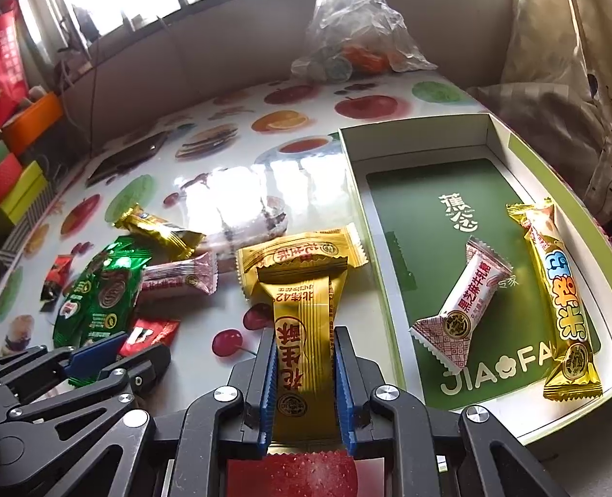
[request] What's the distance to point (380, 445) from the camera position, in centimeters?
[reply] Maybe 6.2 centimeters.
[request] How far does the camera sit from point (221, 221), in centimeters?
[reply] Close to 24.8 centimeters.
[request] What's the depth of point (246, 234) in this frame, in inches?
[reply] About 9.0 inches from the camera.
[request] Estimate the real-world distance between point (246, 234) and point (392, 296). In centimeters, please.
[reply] That's roughly 12.2 centimeters.
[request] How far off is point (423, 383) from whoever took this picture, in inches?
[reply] Looks like 5.0 inches.
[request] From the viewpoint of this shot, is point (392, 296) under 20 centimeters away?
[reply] Yes.
